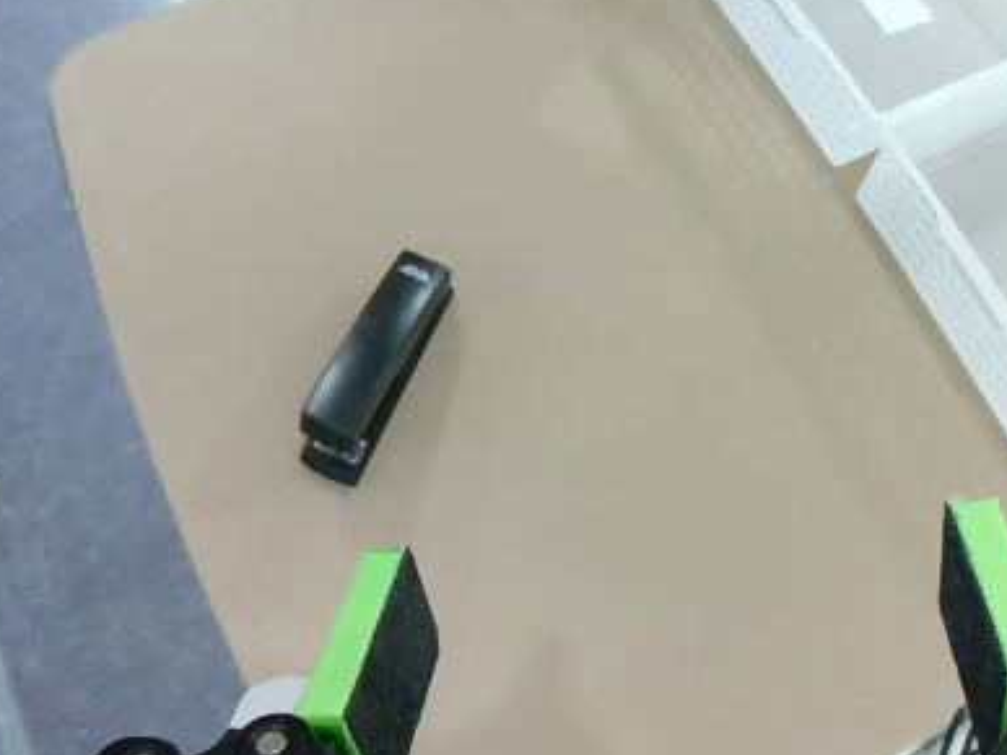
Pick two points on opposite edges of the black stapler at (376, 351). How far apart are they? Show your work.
Physical span ~ 11.8 cm
Opposite edges: (317, 470), (424, 259)
Span in the image = sqrt((424 - 317)**2 + (470 - 259)**2) = 237 px
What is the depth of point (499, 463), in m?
0.478
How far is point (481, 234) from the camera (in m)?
0.529
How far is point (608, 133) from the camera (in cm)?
56.8
